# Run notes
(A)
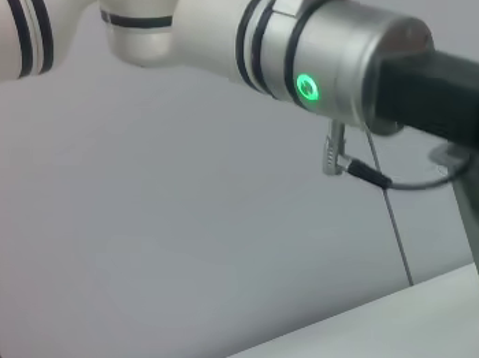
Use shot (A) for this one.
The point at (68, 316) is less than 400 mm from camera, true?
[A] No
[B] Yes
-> [A] No
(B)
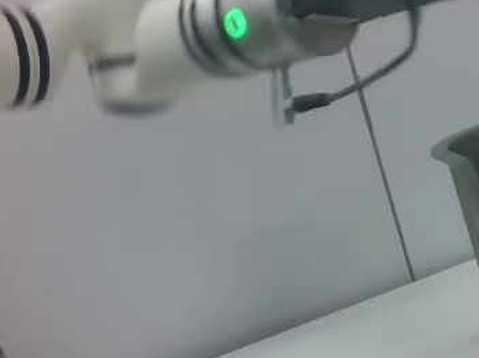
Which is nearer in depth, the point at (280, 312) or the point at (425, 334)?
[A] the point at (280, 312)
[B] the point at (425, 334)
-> [B] the point at (425, 334)
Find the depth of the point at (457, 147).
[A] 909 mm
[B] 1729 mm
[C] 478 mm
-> [C] 478 mm
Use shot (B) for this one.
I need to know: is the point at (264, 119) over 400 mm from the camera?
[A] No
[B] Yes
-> [B] Yes
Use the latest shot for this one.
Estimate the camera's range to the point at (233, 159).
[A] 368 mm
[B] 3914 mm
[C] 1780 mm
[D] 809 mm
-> [D] 809 mm
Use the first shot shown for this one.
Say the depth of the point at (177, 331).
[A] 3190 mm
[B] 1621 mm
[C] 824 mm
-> [C] 824 mm
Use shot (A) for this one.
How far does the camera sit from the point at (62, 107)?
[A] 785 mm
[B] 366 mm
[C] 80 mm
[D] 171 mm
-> [A] 785 mm
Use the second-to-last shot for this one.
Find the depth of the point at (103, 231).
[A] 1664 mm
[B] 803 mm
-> [B] 803 mm
